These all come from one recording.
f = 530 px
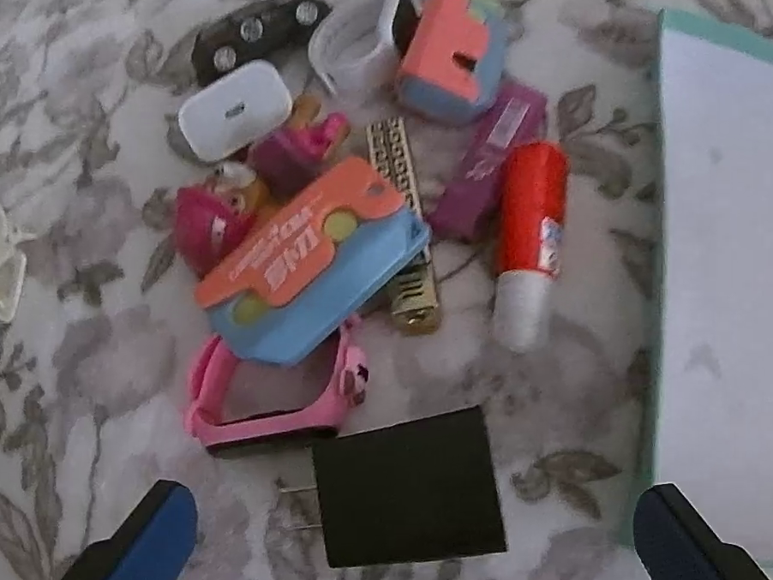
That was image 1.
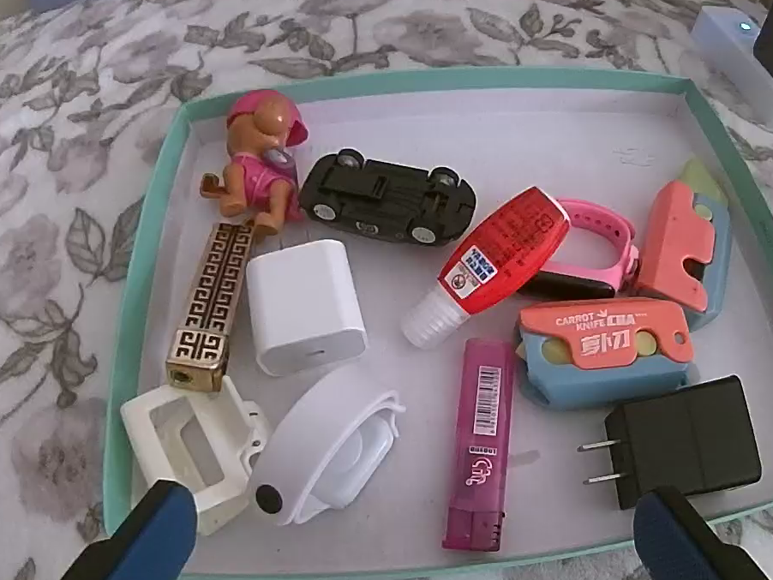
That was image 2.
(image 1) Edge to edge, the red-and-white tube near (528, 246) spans 2 cm.
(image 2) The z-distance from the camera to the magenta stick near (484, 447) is 18 cm.
